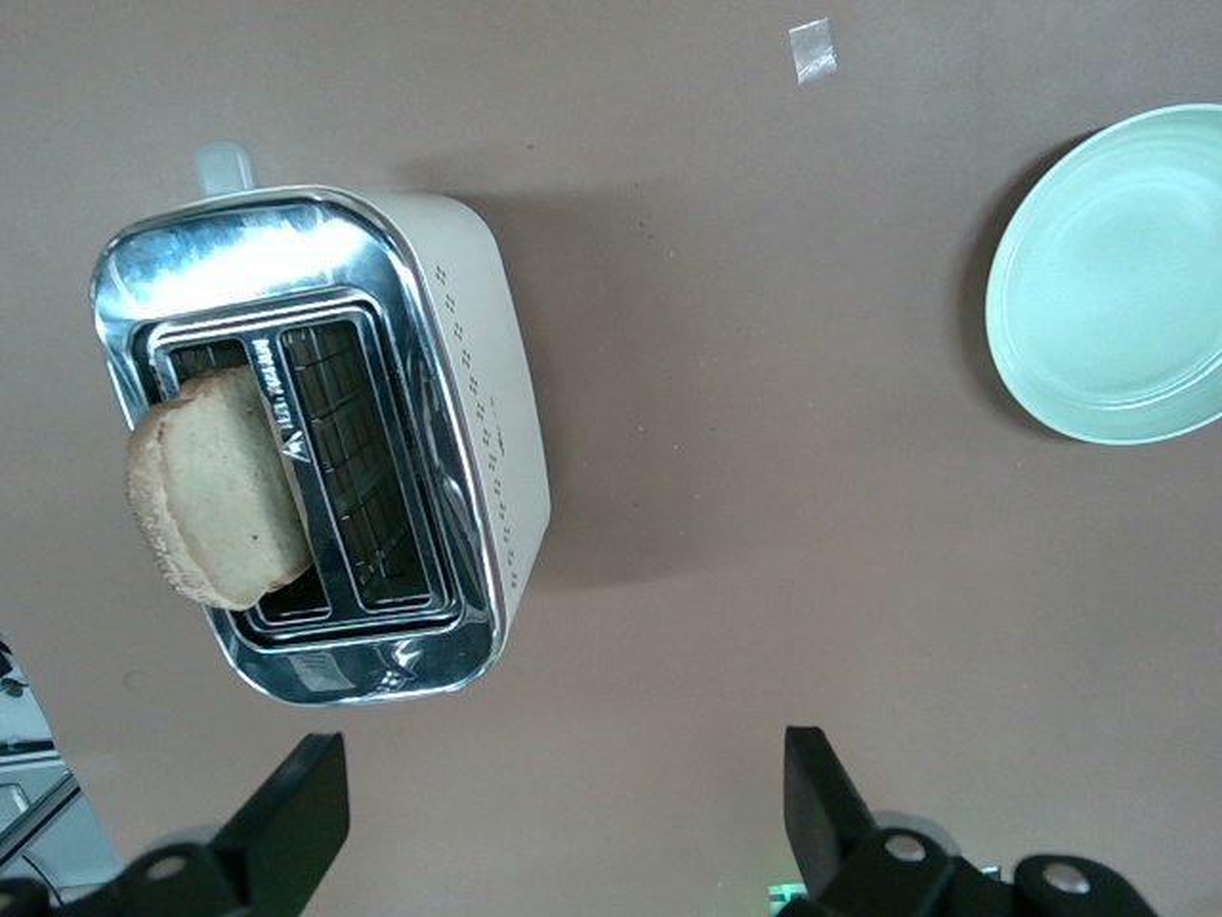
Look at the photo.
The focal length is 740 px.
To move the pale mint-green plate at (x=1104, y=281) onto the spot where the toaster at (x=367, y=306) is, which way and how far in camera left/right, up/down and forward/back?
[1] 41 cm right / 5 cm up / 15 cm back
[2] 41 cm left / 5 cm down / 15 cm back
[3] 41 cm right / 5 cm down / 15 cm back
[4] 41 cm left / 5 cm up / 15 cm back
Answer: [2] 41 cm left / 5 cm down / 15 cm back
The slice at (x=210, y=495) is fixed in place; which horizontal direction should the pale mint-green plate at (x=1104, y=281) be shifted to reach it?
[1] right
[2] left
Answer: [2] left
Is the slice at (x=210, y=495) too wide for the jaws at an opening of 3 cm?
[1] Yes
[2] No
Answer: [1] Yes
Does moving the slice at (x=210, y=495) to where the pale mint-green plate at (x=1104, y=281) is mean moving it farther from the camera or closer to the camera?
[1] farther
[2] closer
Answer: [1] farther
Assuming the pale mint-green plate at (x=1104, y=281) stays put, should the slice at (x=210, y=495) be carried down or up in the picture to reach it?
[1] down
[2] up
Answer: [2] up
